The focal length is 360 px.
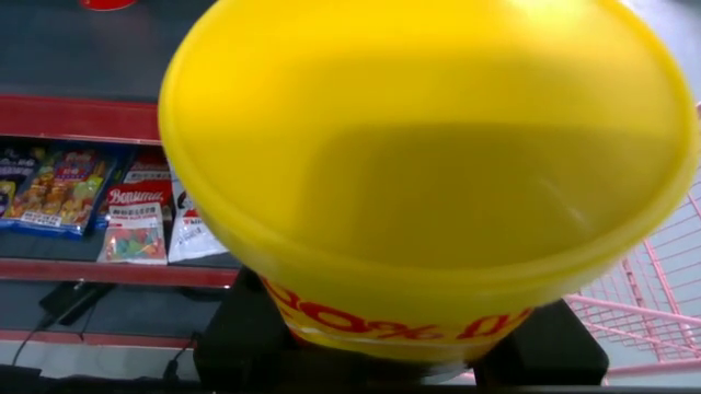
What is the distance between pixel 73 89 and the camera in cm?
33.7

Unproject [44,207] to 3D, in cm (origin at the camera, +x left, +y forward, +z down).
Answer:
(59.1, 69.7, 1.8)

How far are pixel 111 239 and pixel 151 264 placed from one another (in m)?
0.094

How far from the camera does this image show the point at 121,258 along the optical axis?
0.678m

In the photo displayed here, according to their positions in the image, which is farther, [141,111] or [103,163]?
[103,163]

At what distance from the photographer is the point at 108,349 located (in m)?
1.008

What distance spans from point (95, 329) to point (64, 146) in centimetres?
54.6

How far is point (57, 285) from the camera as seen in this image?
1.015 metres

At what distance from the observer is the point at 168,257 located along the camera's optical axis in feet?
2.253

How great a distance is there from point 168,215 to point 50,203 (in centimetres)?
22.9

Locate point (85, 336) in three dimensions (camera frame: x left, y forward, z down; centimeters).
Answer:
(72.7, 99.5, 38.6)

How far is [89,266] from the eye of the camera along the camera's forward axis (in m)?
0.678

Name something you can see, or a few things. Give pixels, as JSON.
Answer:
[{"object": "pink wire grid", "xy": [657, 312]}, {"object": "yellow plastic lid", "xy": [426, 164]}]

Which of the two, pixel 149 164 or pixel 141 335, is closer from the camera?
pixel 149 164

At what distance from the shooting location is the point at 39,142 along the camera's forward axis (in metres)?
0.795

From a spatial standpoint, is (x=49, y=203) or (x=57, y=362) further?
(x=57, y=362)

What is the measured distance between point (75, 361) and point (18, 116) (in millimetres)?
951

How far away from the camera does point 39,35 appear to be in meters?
0.384
